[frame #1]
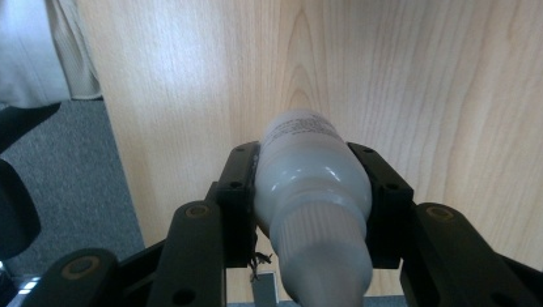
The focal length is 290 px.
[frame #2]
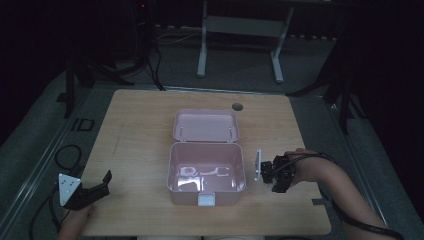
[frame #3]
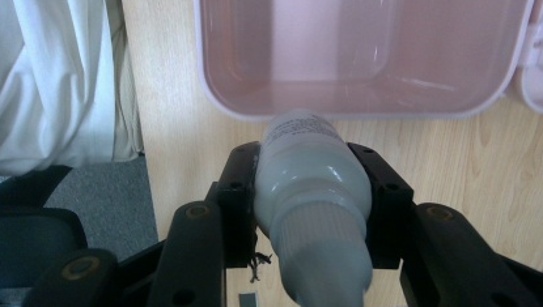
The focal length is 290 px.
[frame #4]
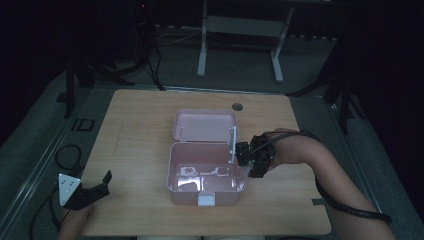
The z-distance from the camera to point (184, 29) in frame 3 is 0.243 m.
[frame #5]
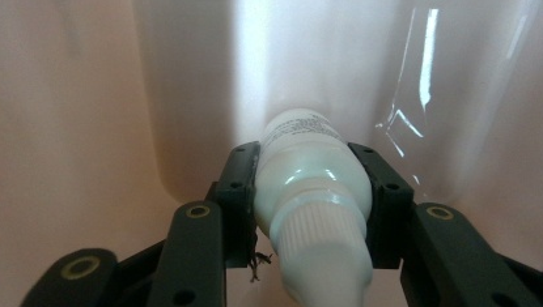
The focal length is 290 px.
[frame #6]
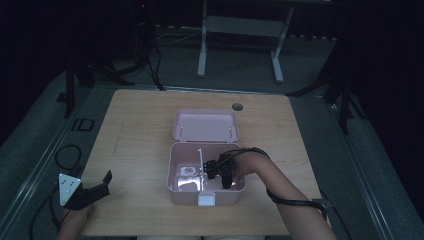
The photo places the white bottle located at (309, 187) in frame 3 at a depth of 0.069 m.
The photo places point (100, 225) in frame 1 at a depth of 0.967 m.
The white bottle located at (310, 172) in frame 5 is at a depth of 0.073 m.
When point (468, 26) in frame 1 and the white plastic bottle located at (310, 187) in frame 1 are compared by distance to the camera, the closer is the white plastic bottle located at (310, 187) in frame 1.
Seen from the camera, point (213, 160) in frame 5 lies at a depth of 0.131 m.
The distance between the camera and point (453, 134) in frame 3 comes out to 0.291 m.
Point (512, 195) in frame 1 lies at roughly 0.224 m from the camera.
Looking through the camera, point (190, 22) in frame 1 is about 0.165 m away.
